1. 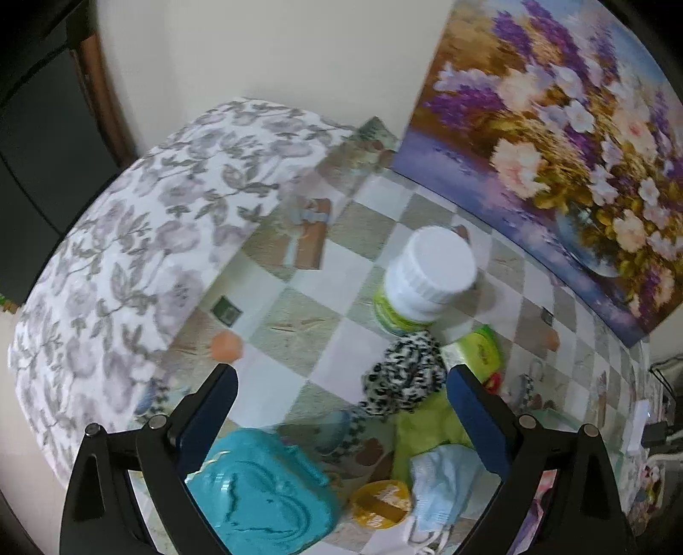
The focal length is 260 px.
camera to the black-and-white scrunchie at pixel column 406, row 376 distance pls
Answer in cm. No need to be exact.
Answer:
18 centimeters
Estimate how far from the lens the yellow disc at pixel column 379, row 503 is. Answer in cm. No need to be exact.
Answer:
16 centimeters
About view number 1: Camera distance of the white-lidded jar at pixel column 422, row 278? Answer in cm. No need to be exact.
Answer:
15 centimeters
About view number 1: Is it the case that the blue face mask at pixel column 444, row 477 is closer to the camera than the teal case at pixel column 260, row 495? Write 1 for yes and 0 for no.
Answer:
0
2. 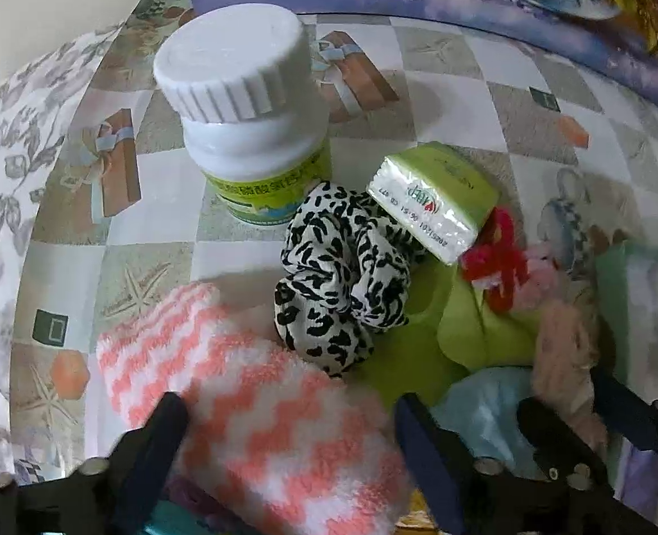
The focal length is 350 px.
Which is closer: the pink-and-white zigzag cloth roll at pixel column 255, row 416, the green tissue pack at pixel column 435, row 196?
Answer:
The pink-and-white zigzag cloth roll
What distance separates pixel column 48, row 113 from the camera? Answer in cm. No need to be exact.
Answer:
23 centimeters
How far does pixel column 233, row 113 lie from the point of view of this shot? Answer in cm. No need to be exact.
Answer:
9 centimeters
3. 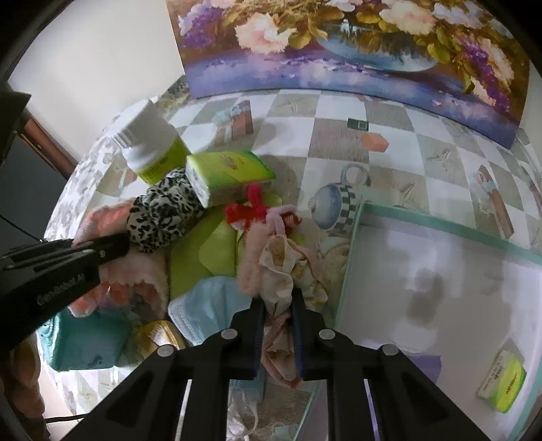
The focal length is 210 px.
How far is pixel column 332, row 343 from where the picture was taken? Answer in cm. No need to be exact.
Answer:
7 centimeters
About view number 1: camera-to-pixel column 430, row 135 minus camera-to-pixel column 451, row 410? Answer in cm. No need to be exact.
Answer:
7 centimeters
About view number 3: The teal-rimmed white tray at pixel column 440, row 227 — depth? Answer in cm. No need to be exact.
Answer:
12 centimeters
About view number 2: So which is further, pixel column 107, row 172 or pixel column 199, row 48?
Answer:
Pixel column 107, row 172
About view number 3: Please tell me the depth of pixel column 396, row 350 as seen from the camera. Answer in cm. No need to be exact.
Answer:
6 centimeters
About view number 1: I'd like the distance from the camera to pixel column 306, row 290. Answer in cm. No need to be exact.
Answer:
25 centimeters
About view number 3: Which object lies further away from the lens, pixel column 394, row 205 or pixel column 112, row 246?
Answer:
Pixel column 394, row 205
